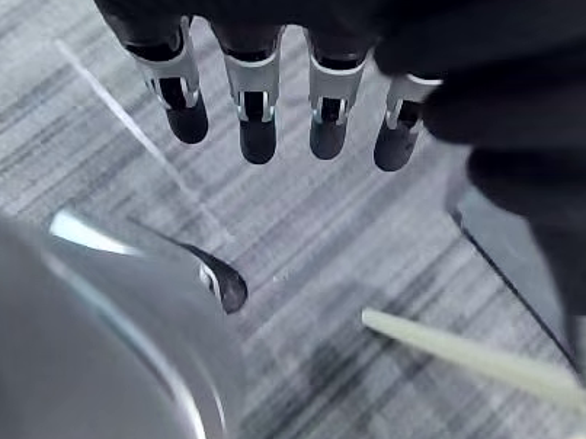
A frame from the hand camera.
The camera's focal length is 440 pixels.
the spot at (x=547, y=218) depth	2.8 in
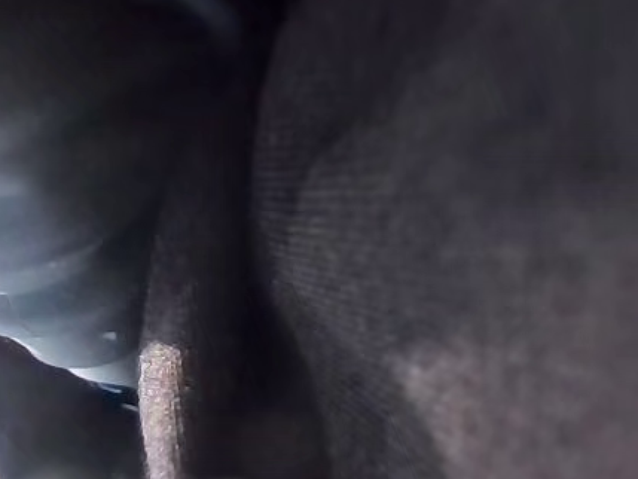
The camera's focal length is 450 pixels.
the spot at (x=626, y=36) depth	2.1 in
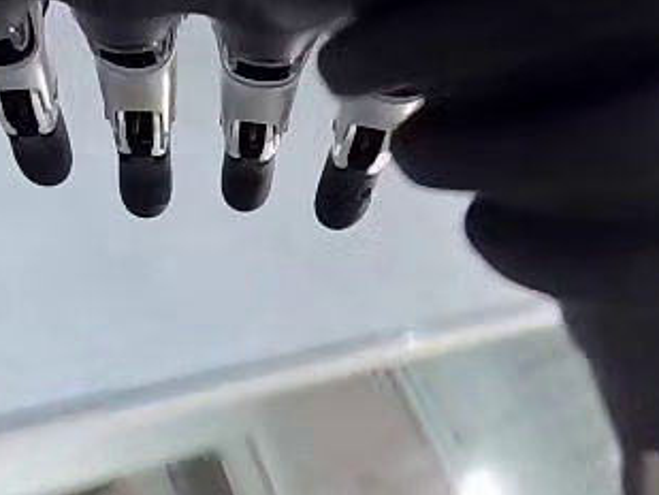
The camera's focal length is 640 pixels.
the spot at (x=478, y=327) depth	30.7 in
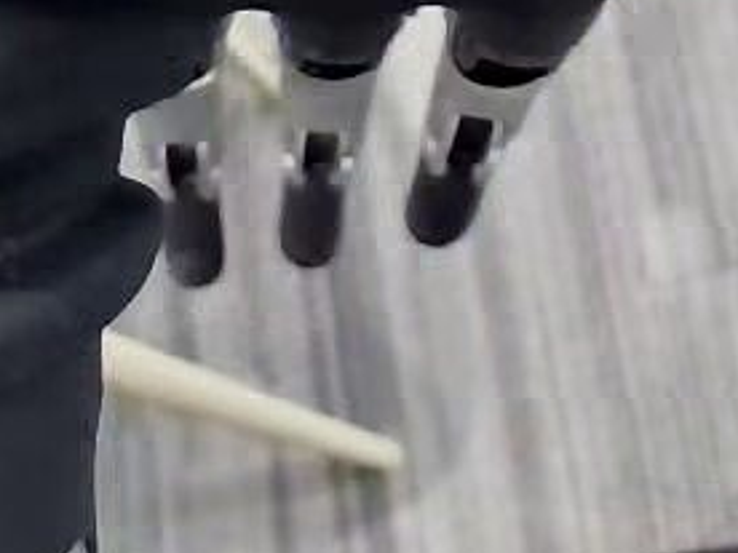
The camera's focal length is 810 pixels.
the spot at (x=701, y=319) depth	23.2 in
